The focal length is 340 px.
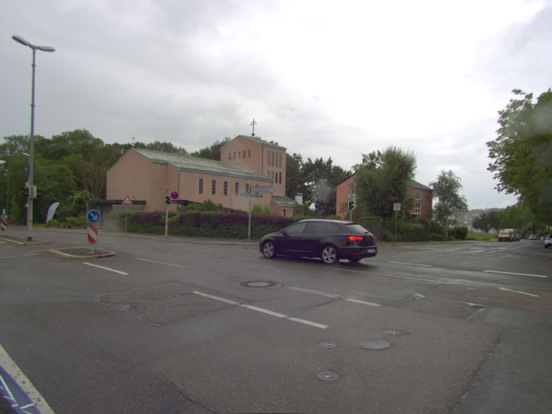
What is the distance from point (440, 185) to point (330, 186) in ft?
82.6

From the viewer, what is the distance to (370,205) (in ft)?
106

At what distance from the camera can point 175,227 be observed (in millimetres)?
26541

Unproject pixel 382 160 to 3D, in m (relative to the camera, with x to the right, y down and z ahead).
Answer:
(10.60, -4.44, 34.35)

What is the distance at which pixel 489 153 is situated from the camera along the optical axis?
79.1 feet

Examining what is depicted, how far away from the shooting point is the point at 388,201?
31.6m

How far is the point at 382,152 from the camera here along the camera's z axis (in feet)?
113

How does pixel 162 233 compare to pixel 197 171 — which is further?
pixel 197 171

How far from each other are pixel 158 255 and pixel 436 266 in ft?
33.8

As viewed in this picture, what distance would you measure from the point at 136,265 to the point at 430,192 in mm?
52414

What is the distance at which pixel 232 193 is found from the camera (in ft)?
191

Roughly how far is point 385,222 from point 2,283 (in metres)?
30.1

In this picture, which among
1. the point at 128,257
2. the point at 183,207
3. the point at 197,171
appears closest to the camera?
the point at 128,257

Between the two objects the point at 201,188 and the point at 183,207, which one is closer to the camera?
the point at 183,207

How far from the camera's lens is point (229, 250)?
1716 cm

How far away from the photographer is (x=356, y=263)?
10.2 metres

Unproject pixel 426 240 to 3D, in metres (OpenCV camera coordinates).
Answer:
(16.24, 3.48, 37.38)

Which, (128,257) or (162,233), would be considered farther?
(162,233)

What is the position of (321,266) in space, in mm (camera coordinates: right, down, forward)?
(1484, 1865, 11216)

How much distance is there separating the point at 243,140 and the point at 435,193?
37.7 meters

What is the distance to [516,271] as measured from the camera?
1046cm

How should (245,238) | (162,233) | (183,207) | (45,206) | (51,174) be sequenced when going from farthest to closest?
(51,174) → (45,206) → (183,207) → (162,233) → (245,238)

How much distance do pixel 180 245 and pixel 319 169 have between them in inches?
2301
